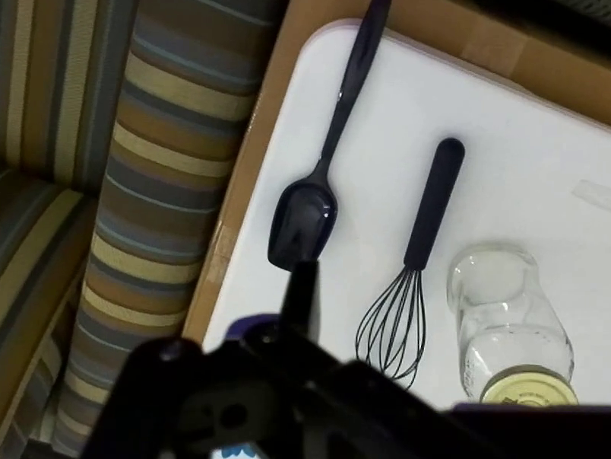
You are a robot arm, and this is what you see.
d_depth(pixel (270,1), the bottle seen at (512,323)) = 8.3 centimetres
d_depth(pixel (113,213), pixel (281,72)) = 13.3 centimetres
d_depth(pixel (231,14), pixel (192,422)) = 41.2 centimetres
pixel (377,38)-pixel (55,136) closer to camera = Pixel (377,38)
